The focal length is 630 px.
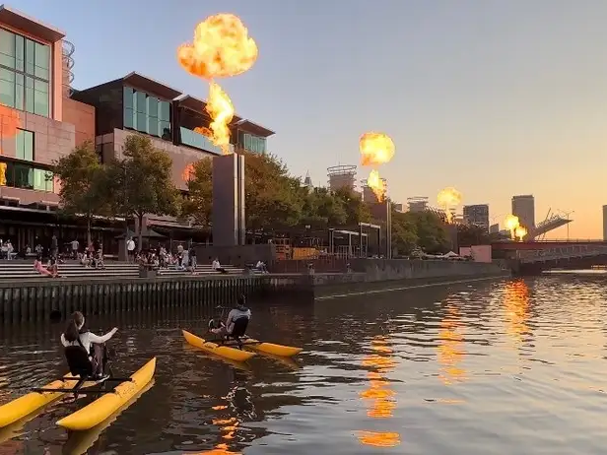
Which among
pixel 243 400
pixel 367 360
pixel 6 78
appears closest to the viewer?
pixel 243 400

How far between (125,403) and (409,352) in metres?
11.4

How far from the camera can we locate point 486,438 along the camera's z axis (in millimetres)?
11280

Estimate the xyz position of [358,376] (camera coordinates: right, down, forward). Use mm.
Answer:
(1454, 4009, 16957)

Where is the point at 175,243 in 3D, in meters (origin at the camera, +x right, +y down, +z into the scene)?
(-13.49, 1.71, 65.71)

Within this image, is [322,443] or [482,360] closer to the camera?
[322,443]

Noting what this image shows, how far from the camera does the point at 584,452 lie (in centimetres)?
1062

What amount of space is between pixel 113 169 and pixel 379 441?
39.8m

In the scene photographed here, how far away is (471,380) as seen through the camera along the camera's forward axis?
652 inches

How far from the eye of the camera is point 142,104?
75.7 meters

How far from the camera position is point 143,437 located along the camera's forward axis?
35.9 ft

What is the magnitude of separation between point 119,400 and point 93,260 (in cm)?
2806

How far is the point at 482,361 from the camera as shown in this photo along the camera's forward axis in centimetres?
1966

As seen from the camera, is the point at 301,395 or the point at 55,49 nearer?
the point at 301,395

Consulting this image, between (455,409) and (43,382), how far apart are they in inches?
388

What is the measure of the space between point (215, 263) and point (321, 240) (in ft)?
59.9

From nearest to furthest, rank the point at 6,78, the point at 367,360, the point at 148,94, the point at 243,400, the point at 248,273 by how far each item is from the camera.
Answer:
the point at 243,400 < the point at 367,360 < the point at 248,273 < the point at 6,78 < the point at 148,94

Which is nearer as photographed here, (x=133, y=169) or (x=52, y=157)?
(x=133, y=169)

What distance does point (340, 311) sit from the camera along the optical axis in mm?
37698

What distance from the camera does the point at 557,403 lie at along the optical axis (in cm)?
1413

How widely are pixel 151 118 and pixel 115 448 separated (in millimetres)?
70704

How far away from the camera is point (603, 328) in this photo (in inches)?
1155

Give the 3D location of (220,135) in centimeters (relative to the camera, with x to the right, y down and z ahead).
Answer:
(-770, -848, 5753)
